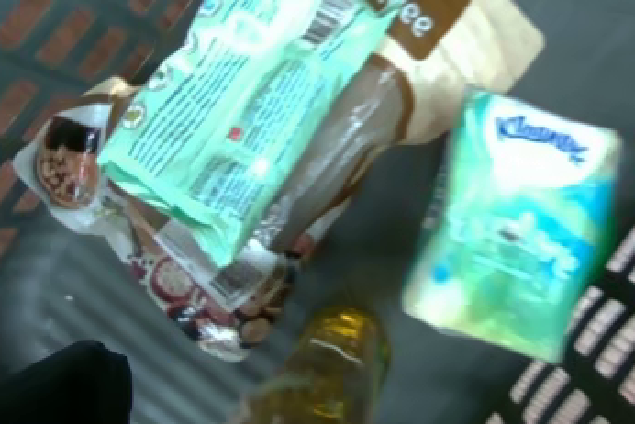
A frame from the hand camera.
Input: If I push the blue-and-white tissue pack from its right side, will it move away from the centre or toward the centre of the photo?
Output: toward the centre
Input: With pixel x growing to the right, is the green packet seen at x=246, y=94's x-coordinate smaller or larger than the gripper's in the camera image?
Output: smaller
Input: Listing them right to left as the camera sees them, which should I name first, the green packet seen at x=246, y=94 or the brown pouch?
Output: the brown pouch
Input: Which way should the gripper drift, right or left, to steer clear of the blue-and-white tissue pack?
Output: left
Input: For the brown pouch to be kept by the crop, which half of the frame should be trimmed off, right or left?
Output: left
